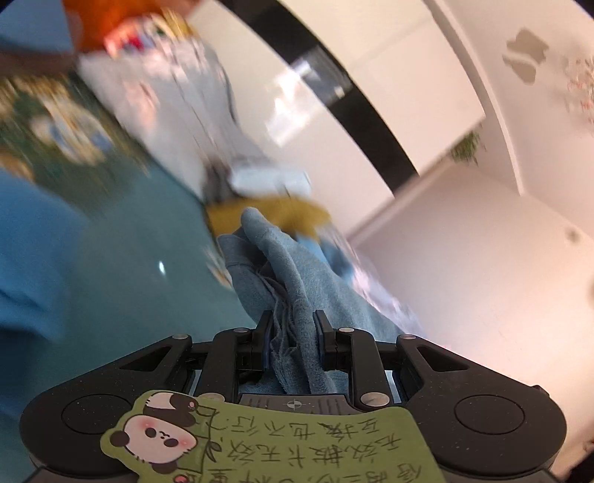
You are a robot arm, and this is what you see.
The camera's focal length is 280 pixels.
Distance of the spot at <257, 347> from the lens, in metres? 0.100 m.
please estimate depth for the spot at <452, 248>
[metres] 2.722 m.
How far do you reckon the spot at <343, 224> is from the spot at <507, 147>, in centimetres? 191.6 cm.
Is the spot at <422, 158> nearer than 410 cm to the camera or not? Yes.
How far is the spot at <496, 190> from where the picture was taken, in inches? 101.6 in.
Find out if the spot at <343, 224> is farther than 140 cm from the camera Yes.
